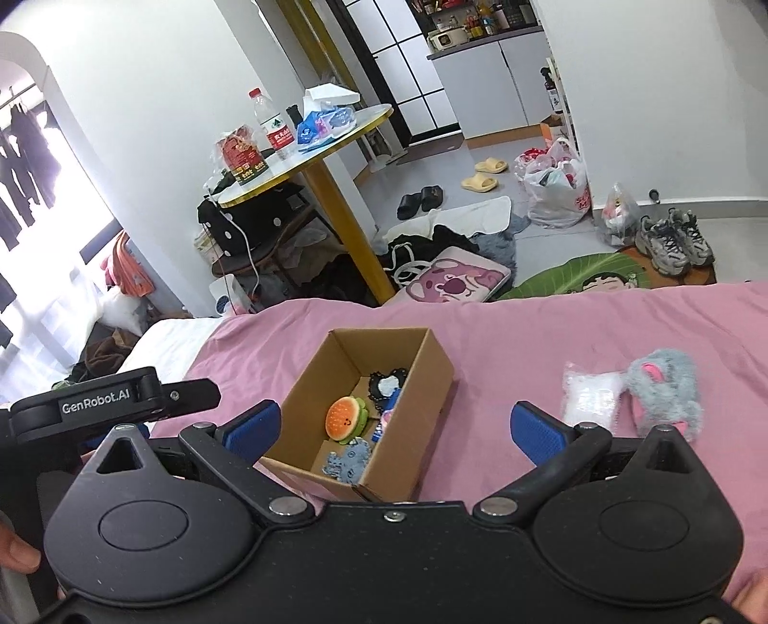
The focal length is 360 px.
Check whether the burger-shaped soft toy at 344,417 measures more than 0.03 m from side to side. Yes.
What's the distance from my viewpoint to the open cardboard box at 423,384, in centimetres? 36.4 cm.
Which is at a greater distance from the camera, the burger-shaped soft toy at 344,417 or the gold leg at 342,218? The gold leg.
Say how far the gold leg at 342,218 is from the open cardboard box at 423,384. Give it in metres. 0.809 m.
